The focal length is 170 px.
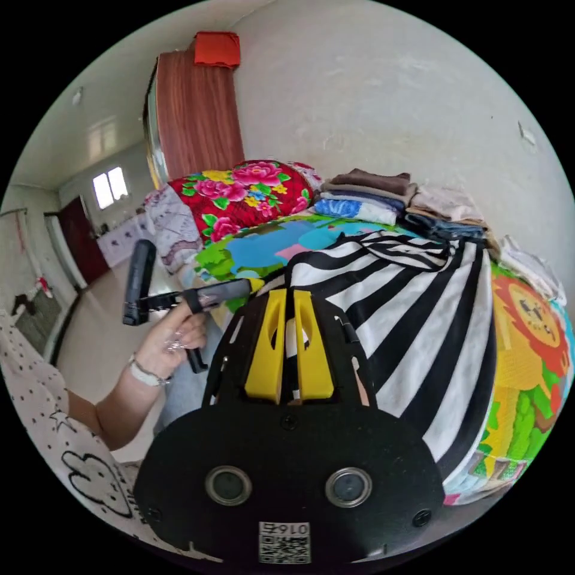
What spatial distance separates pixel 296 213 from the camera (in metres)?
0.91

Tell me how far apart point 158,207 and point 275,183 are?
25.15 inches

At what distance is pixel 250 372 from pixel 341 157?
1.28 m

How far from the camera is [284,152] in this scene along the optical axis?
3.581 ft

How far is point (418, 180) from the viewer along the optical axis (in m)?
0.66

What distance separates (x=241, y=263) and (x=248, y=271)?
57 mm

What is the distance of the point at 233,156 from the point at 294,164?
72.4 centimetres

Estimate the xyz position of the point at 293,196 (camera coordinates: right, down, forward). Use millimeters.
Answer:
(25, -536, 862)

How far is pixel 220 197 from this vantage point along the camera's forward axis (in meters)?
0.68

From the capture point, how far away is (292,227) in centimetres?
69.8

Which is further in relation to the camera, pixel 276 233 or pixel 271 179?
pixel 271 179

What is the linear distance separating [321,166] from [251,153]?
76.8cm

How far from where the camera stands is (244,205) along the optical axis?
2.312 feet

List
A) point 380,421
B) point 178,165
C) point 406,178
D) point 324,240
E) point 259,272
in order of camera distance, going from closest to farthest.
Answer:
point 380,421
point 259,272
point 324,240
point 406,178
point 178,165

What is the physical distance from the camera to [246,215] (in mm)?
703

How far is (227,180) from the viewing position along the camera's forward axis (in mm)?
804

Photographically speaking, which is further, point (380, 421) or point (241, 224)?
point (241, 224)

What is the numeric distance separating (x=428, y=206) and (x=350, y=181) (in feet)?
1.27

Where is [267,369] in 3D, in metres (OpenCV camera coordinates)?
(-0.009, 0.033, 0.067)

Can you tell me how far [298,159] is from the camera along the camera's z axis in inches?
41.94

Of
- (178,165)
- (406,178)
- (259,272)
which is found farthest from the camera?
(178,165)

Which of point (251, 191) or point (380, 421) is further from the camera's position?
point (251, 191)

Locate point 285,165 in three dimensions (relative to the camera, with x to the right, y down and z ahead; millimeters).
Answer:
(-21, -823, 926)
